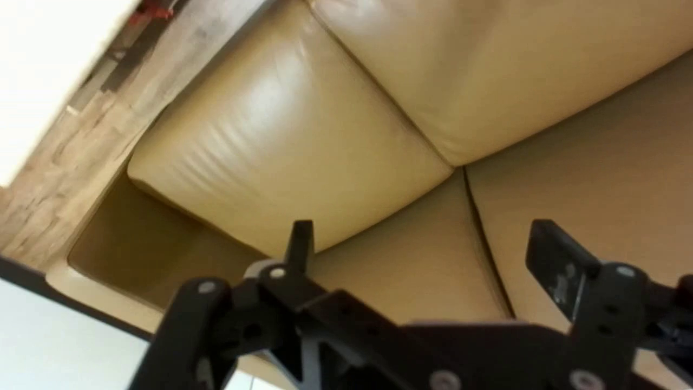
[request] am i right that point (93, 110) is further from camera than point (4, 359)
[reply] No
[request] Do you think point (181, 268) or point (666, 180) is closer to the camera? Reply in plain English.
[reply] Point (666, 180), by the look of it.
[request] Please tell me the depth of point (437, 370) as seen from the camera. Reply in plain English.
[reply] Roughly 7.2 cm.
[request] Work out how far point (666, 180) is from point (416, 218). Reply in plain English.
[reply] That's roughly 46.1 cm.
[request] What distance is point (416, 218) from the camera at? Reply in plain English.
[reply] It's roughly 92.6 cm from the lens.
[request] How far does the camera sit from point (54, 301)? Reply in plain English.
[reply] The camera is 179.0 cm from point (54, 301).
